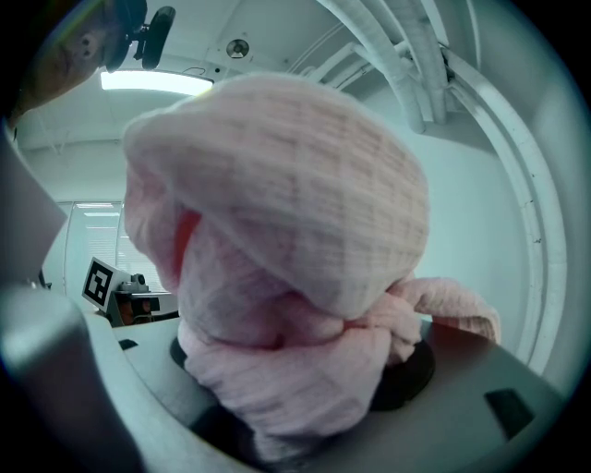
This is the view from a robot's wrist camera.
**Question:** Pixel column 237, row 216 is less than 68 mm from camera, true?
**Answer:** Yes

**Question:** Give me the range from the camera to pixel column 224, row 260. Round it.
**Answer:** About 6 cm.

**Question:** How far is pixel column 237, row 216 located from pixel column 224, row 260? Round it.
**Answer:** I'd say 2 cm.

